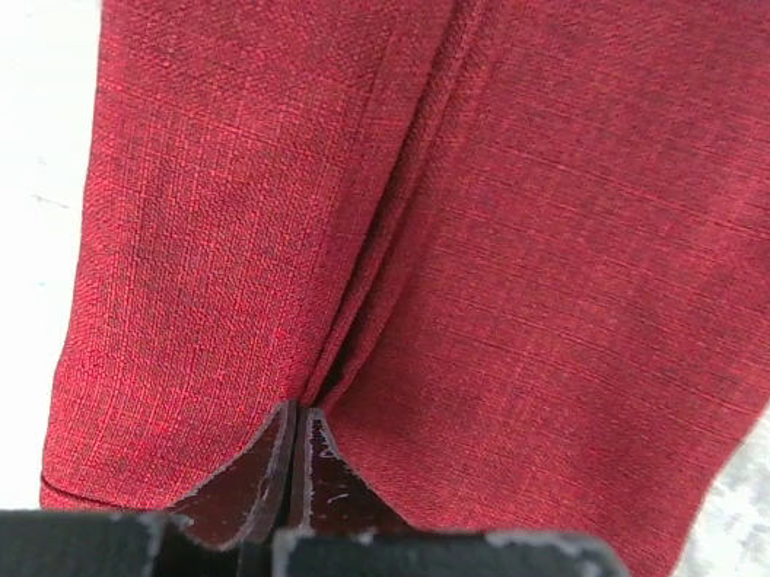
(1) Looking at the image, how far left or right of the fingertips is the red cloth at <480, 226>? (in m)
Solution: right: 0.042
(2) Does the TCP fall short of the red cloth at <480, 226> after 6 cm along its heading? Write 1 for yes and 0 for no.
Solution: 0
